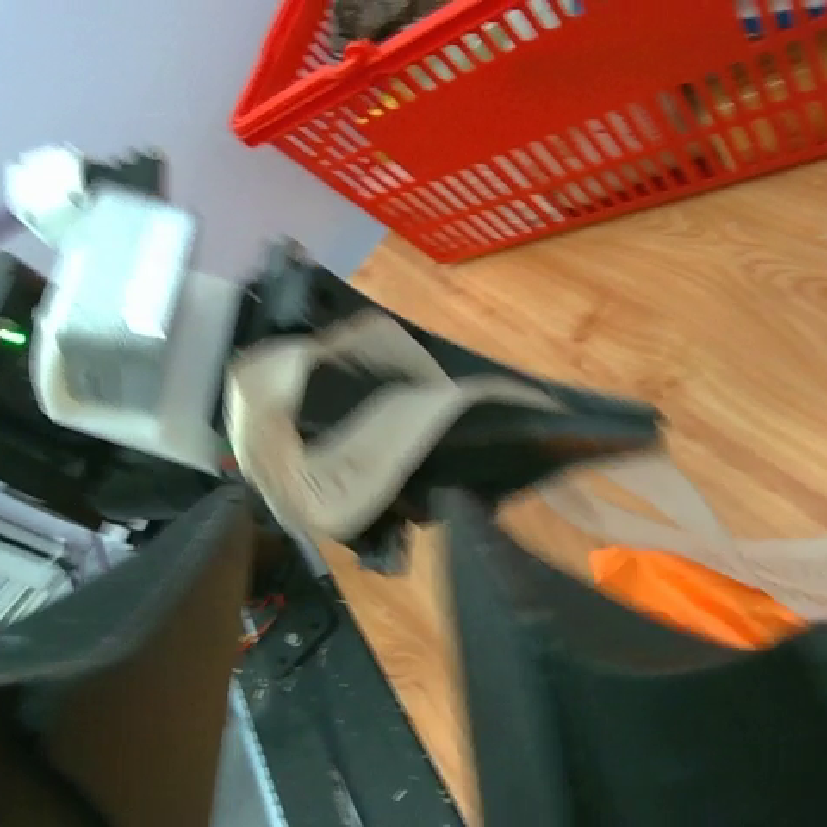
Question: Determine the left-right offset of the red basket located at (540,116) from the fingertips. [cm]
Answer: 13.1 cm to the right

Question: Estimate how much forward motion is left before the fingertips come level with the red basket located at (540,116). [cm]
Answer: 39.1 cm

